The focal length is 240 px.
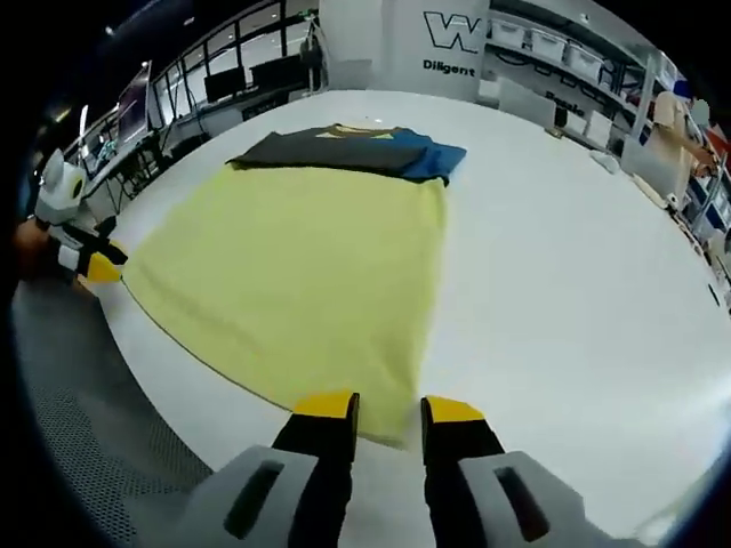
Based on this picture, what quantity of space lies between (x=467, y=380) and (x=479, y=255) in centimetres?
10.4

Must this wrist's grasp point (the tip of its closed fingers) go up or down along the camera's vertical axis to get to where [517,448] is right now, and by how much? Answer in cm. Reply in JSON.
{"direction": "down", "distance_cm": 3.6}

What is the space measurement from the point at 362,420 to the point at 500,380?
0.273 feet

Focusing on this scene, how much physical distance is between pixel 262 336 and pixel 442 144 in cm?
36.5

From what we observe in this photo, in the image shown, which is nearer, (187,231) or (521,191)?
(187,231)

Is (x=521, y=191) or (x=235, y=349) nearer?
(x=235, y=349)

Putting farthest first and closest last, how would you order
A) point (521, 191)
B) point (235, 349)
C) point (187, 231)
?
1. point (521, 191)
2. point (187, 231)
3. point (235, 349)

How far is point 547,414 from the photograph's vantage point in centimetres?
10.6

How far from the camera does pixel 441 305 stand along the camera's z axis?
0.511ft

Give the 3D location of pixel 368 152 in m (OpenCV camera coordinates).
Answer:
(-0.014, -0.183, 0.292)

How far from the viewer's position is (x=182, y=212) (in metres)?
0.24

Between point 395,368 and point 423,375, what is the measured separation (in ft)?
0.05

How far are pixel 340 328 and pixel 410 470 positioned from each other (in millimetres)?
93

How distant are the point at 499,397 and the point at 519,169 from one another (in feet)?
1.15

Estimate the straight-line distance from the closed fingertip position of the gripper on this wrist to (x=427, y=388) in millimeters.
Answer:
16

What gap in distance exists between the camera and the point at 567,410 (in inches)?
4.13

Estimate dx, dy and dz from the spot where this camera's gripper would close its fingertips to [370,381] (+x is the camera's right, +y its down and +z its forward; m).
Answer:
(-0.016, -0.003, -0.002)

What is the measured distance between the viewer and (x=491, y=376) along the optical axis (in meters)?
0.13

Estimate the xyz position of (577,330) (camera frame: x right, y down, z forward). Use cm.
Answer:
(15.5, 3.4, 13.9)

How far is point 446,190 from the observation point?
0.24 m

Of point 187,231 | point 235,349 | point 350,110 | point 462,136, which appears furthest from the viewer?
point 350,110

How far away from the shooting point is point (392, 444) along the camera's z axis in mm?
105

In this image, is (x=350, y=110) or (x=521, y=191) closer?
(x=521, y=191)

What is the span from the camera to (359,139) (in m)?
0.33

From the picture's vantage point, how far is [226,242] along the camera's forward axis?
0.20m

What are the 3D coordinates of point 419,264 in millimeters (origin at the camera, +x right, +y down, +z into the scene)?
(30, -16, 176)

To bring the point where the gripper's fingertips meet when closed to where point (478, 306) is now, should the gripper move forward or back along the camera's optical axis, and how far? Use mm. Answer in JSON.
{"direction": "forward", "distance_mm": 27}
